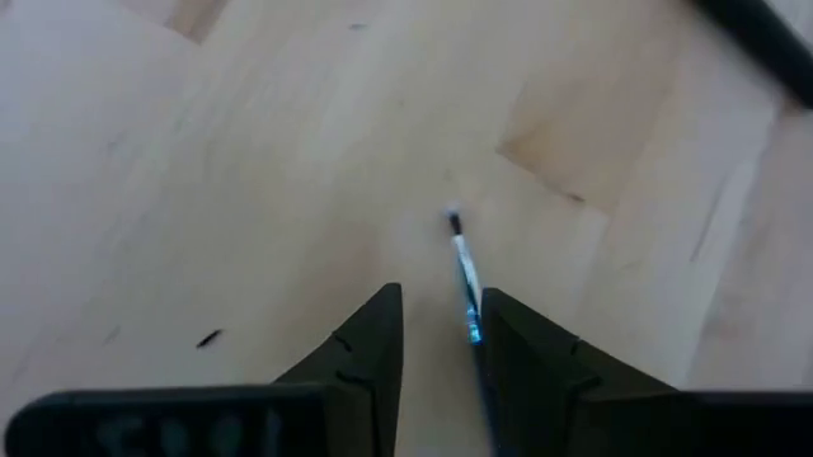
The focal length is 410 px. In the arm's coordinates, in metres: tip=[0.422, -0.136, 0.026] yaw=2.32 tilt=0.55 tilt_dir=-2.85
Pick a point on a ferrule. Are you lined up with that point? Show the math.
Ferrule: pixel (466, 272)
Spot straight below the gripper: (436, 302)
Gap right in the image ≈ 0.009 m
Gap up in the image ≈ 0.010 m
Image right, in the arm's axes = (cos(yaw), sin(yaw)) = (cos(2.32), sin(2.32)) = (-0.681, 0.732)
Image up, in the arm's axes = (-sin(yaw), cos(yaw)) = (-0.732, -0.681)
Move = gap right × image right + gap up × image up = 0.009 × (-0.681, 0.732) + 0.010 × (-0.732, -0.681) = (-0.013, 0.000) m
New position = tip + move = (0.422, -0.136) + (-0.013, 0.000) = (0.409, -0.136) m
Distance to move = √((-0.013)² + 0.000²) = 0.013 m
Lined up (within 0.02 m)? 0.013 < 0.02, so yes
